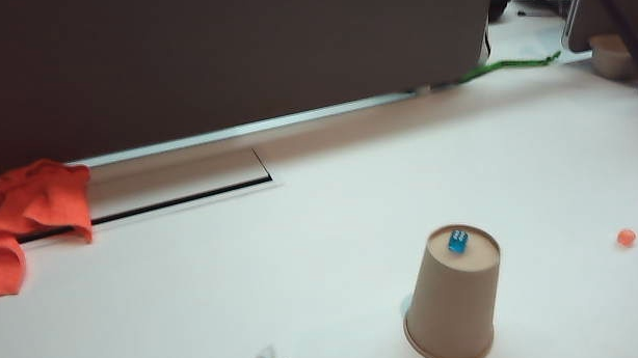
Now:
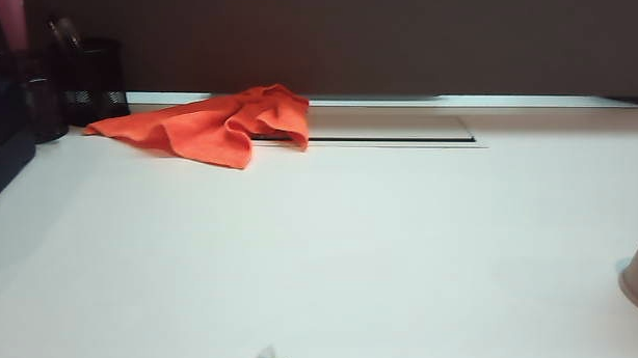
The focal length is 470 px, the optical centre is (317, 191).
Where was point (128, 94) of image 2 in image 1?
out of view
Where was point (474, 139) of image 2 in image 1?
[270, 176]
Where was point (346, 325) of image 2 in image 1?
out of view
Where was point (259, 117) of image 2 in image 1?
[26, 213]
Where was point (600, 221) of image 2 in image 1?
[385, 255]
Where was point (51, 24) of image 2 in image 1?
out of view
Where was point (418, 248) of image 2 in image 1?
[224, 350]
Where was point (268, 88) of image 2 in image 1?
[32, 167]
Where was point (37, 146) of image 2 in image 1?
out of view
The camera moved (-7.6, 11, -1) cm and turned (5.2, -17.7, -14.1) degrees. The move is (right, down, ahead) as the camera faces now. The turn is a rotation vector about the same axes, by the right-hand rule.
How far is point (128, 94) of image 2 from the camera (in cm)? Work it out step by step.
Same point in image 1: out of view, so can't triangulate
Depth by eye ≈ 68.3 cm
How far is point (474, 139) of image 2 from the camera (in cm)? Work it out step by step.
Same point in image 1: (270, 176)
Lens distortion: small
Without the rotation = (270, 176) rotated by (-5.2, 17.7, 14.1) degrees = (415, 226)
Parallax in y = 226 - 139 = 87 px
Pixels from centre = 226 - 191 = 35 px
Depth = (focal length × move down - pixels from centre × move ahead) / parallax = (470 × 11 - 35 × (-1)) / 87 = (5170 - (-35)) / 87 = 5205 / 87 = 59.8 cm
